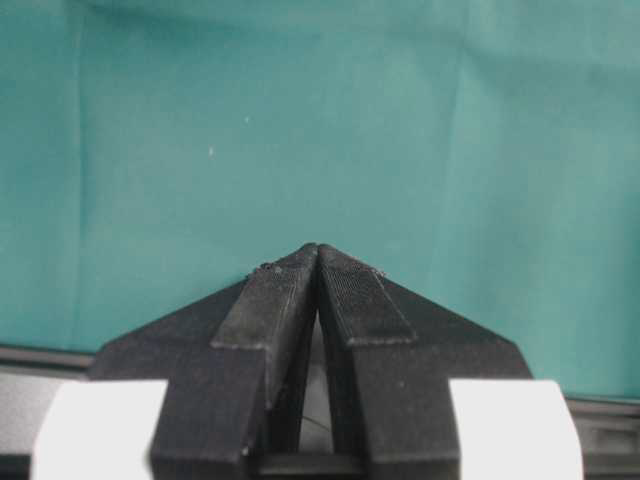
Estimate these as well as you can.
1. Checking: how far is pixel (320, 72) from my camera right now in millimeters?
Roughly 429 millimetres from the viewpoint.
2. how far away is pixel (630, 134) from the camera in this shot
(Unit: millimeters)
Approximately 444 millimetres.
3. Find the distance between pixel (158, 43) and the camera. (Unit: millimeters)
Around 422 millimetres.
4. How far from the camera would you say pixel (595, 302) is in millimeters?
467 millimetres.
5. From the camera, how far is pixel (66, 141) in millimeters?
Approximately 433 millimetres.
6. Tell me how far into the scene pixel (593, 298) sits, measured from the camera. (Unit: millimeters)
466 millimetres, roughly.
7. How much distance lies between pixel (630, 134) and pixel (158, 43), point to point in millimeters?
About 331 millimetres.
8. Estimate depth: pixel (112, 191). (Unit: millimeters)
I'd estimate 440 millimetres.
